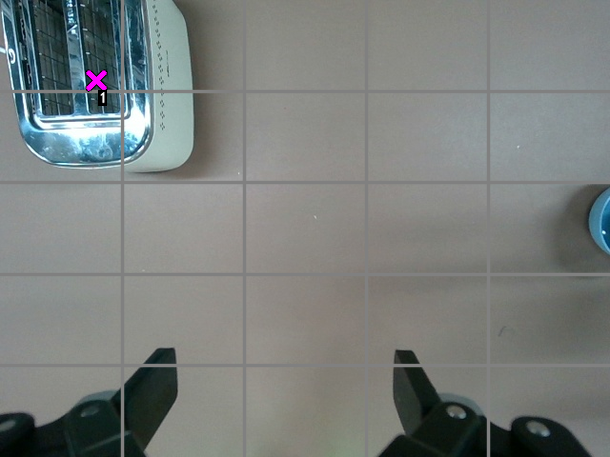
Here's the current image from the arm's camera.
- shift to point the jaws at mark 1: left 23.4cm / up 21.5cm
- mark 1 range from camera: 42.3cm
